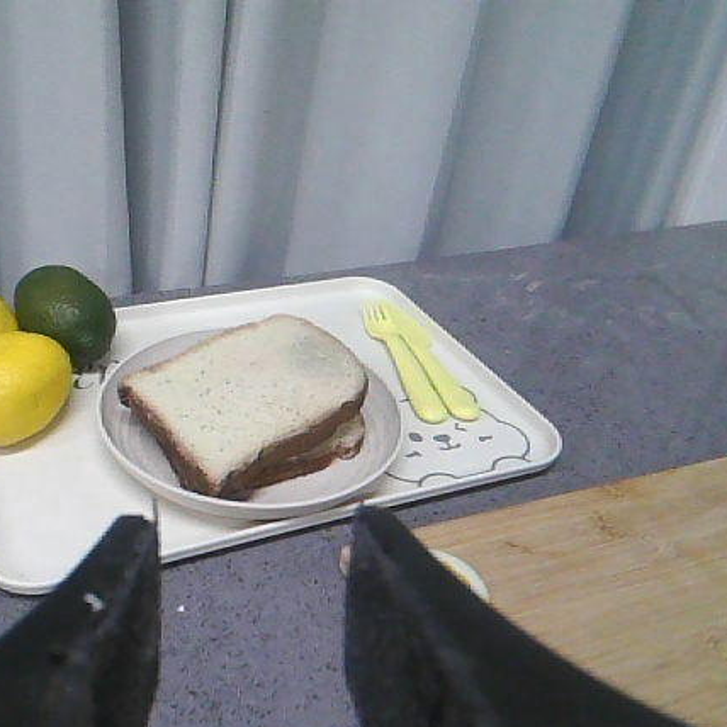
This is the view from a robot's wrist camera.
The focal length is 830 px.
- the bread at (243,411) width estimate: 14 centimetres.
